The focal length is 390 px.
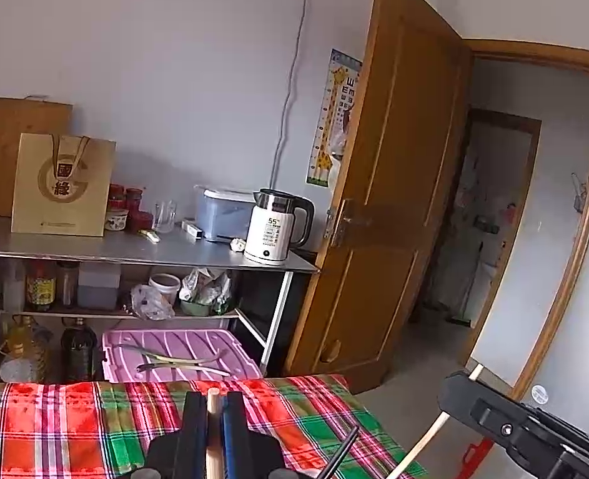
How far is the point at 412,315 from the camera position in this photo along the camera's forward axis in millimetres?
3377

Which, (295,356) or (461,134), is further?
(461,134)

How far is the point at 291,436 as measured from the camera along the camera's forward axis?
51.3 cm

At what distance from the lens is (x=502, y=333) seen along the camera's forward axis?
258.5 centimetres

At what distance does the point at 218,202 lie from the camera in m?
1.39

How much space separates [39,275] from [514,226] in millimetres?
2996

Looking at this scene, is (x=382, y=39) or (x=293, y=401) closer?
(x=293, y=401)

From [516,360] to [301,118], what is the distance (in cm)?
227.4

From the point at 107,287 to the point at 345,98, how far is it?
1.41 metres

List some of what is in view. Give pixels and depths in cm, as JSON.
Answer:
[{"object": "open wooden door", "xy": [390, 192], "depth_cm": 156.4}, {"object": "kettle", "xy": [275, 229], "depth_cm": 126.6}, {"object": "purple plastic bin lid", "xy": [185, 343], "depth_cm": 137.9}]

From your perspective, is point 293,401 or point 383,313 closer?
point 293,401

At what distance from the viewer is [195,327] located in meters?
1.57

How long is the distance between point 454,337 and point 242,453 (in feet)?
12.14

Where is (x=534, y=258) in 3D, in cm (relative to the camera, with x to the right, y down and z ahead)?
(179.9, 5.2, 244.4)

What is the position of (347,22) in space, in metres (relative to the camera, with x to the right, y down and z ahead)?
(0.313, -1.090, 1.695)

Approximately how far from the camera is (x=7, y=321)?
109.8 cm

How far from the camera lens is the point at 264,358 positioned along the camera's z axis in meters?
1.41

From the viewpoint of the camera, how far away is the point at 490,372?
2.59m
